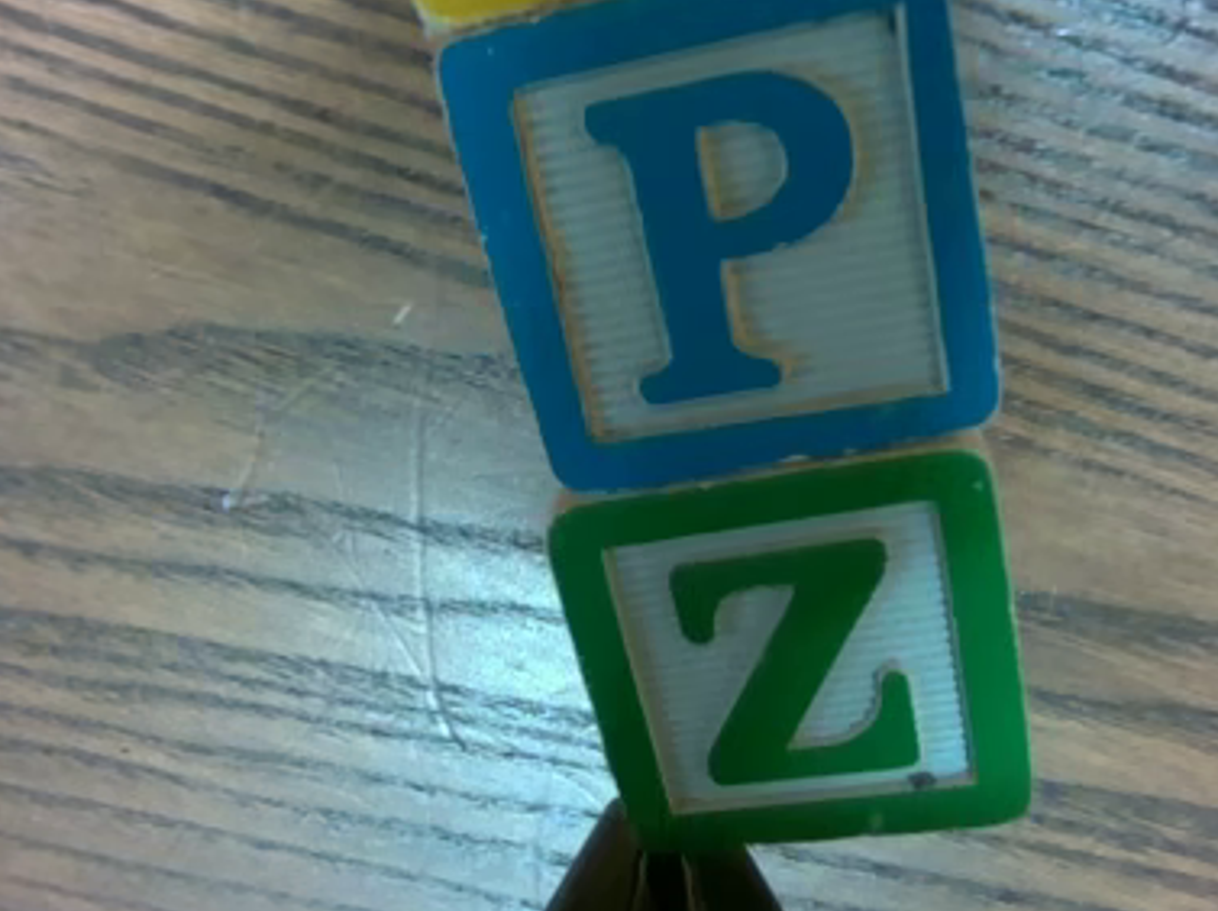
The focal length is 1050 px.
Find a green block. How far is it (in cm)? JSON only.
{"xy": [786, 602], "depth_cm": 7.4}
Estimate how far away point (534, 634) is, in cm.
11.1
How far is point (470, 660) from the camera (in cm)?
11.3
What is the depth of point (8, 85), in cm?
9.6
